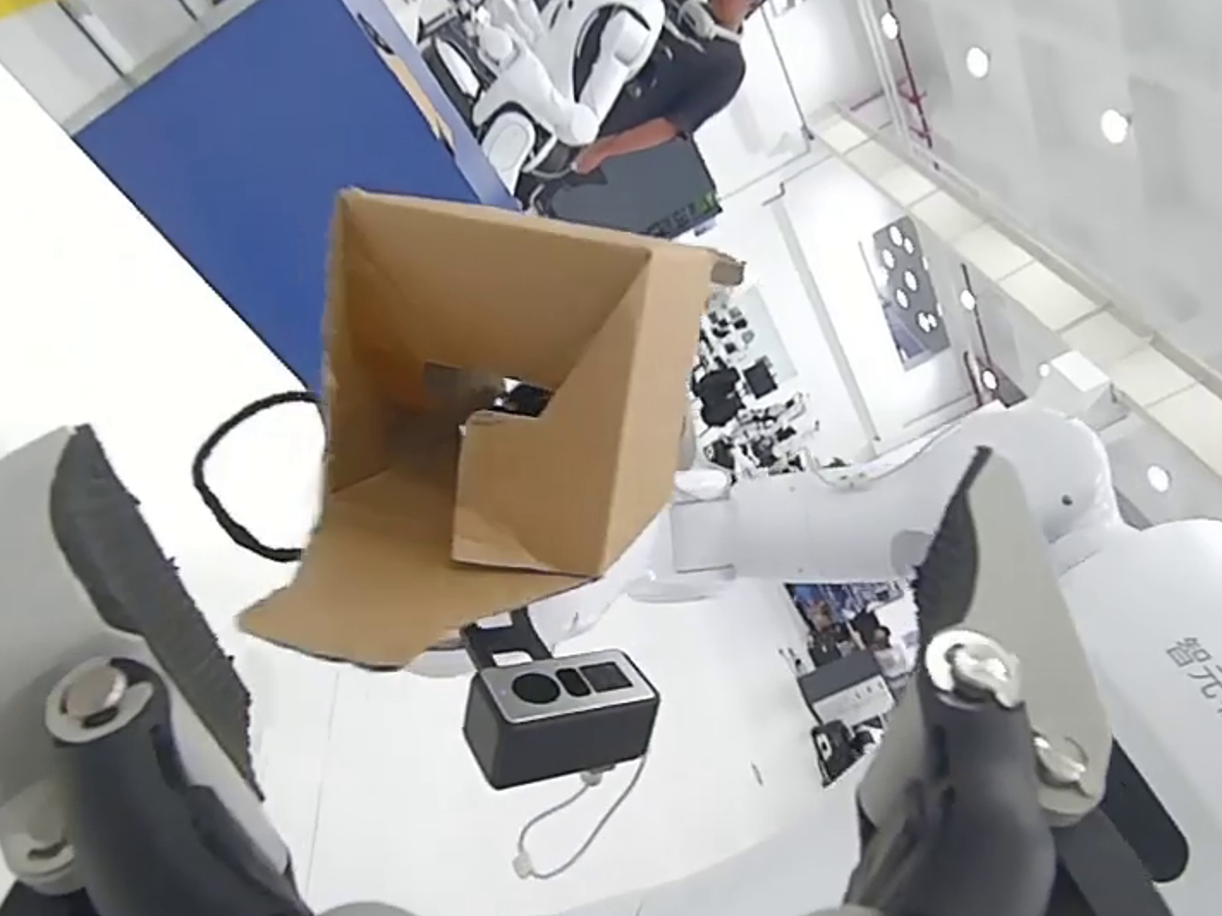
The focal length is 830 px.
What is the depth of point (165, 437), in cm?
53.4
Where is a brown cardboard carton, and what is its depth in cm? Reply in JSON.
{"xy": [451, 516], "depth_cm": 20.6}
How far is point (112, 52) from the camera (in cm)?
204.1
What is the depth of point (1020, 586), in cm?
9.9
